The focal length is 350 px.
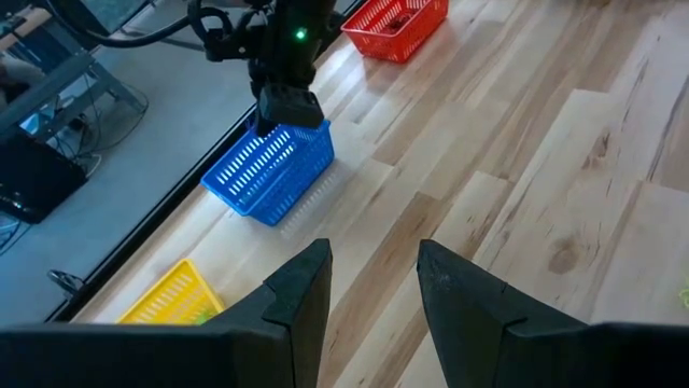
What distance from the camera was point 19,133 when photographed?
7.389 ft

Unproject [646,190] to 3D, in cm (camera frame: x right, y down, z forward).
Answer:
(26.2, -0.6, 30.2)

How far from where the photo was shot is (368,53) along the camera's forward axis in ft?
1.841

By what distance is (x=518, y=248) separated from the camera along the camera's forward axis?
31.3 cm

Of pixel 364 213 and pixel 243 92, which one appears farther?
pixel 243 92

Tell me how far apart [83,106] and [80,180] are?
2.249 feet

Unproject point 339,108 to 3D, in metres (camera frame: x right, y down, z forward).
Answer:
(-0.011, -0.132, 0.523)

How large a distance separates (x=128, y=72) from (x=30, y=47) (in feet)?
3.656

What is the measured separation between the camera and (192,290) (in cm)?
38.6

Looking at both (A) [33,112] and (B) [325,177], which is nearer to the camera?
(B) [325,177]

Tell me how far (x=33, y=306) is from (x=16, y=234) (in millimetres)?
868

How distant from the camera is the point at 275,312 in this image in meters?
0.062

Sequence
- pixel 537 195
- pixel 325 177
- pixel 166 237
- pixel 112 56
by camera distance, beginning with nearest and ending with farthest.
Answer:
1. pixel 537 195
2. pixel 325 177
3. pixel 166 237
4. pixel 112 56

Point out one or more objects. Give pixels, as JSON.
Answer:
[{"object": "red basket", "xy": [393, 22]}]

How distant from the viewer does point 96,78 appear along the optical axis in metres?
2.811

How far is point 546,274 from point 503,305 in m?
0.270

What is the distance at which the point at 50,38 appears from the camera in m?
2.459

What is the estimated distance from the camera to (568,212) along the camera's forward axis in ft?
1.032
